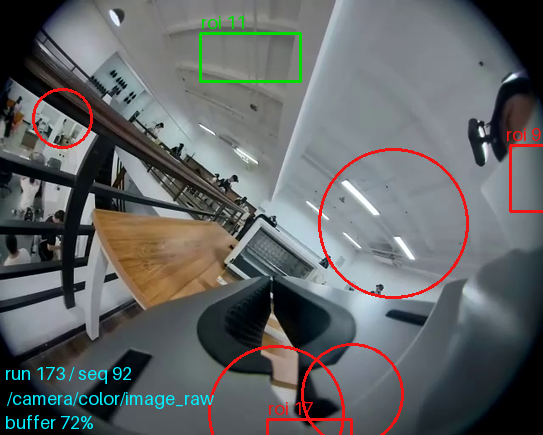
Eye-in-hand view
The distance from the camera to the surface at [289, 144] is 1.66 meters.
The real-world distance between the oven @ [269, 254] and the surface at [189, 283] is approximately 0.33 meters.
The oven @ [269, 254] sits 0.54 meters from the camera.
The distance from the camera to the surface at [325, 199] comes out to 4.90 meters.
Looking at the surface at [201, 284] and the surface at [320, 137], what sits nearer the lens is the surface at [201, 284].
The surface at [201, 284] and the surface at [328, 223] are 5.97 meters apart.
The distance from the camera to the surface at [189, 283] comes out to 0.29 meters.
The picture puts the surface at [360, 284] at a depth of 4.43 meters.
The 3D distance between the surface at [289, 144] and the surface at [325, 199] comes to 3.82 meters.
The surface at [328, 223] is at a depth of 5.52 meters.
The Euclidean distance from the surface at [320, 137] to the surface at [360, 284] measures 5.81 meters.
